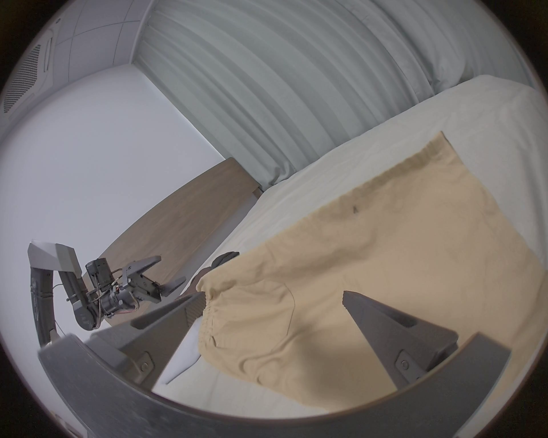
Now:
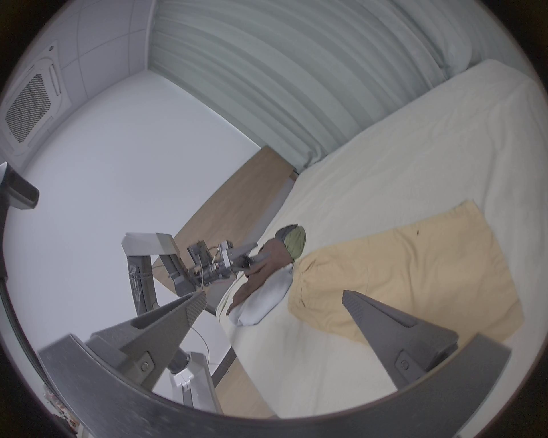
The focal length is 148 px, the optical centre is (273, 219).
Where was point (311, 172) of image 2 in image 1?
[275, 190]
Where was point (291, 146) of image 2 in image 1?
[257, 160]
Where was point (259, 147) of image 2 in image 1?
[222, 158]
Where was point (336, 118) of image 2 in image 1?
[308, 132]
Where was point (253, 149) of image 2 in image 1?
[216, 159]
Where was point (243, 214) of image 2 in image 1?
[190, 231]
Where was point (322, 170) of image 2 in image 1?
[286, 188]
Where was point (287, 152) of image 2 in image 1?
[252, 167]
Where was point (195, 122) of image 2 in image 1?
[160, 122]
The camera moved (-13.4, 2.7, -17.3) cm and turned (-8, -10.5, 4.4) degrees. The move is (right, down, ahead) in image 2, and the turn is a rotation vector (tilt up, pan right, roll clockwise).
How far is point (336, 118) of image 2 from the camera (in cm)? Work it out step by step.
Match in image 1: (308, 132)
Lens distortion: too large to triangulate
Depth by eye: about 93.8 cm
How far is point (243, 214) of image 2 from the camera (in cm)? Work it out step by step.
Match in image 1: (190, 231)
Lens distortion: too large to triangulate
Depth by eye: about 114.2 cm
